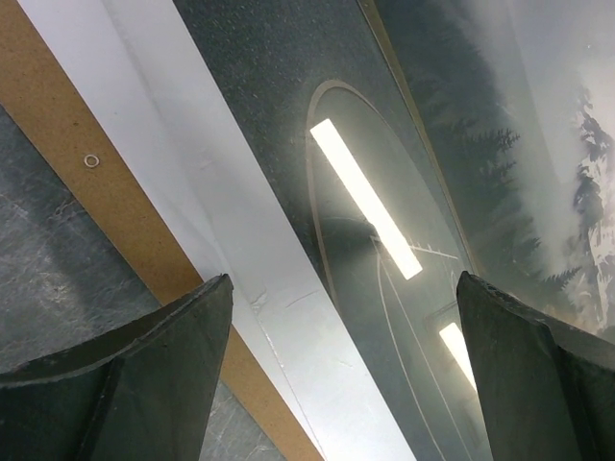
point x=553, y=356 distance to camera (centimeters): 7.6
point x=44, y=375-to-point x=397, y=265 depth gap (centimeters): 10.9
depth excess of point x=597, y=21 over point x=246, y=234 (centimeters): 2.4
